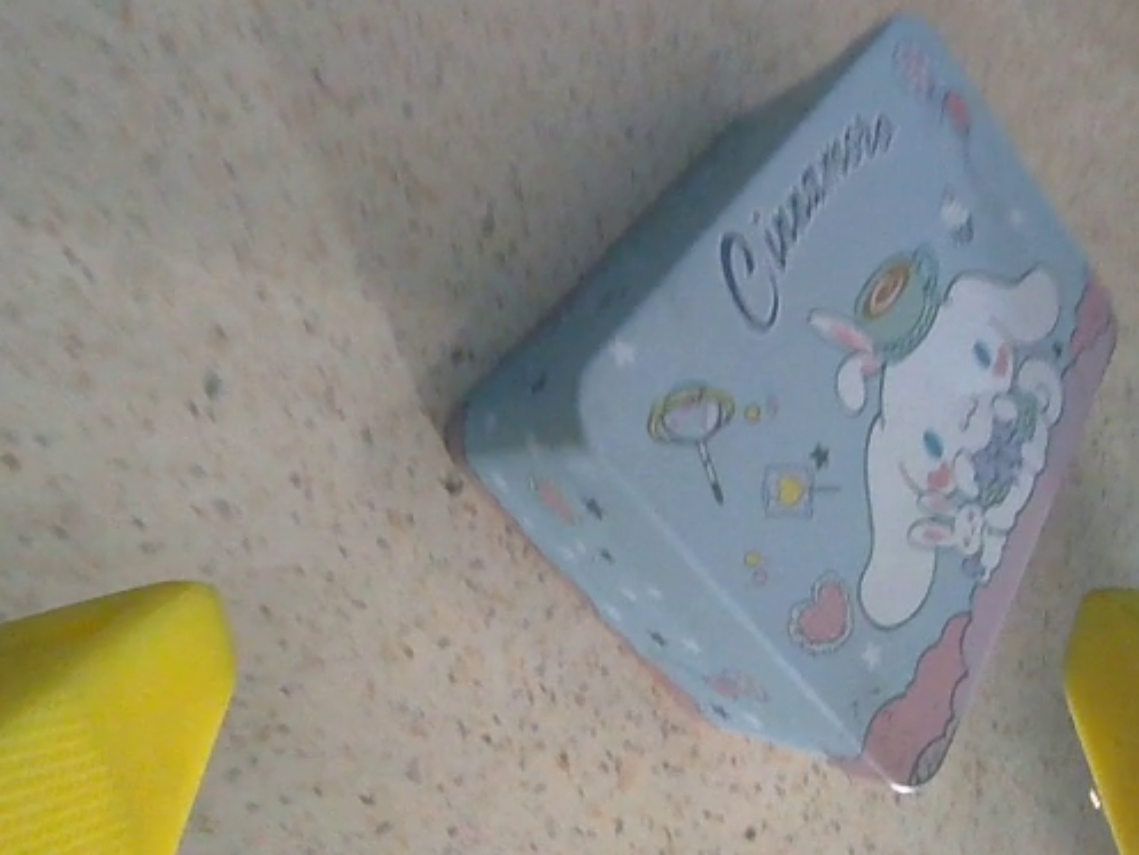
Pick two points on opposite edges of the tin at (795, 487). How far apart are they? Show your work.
Physical size ≈ 18.1 cm
Edge pixels: (635, 650), (1058, 222)
Size in the image = √((1058 - 635)² + (650 - 222)²) = 602 px
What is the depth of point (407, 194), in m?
0.24
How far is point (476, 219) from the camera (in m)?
0.25
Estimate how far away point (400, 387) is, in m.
0.23
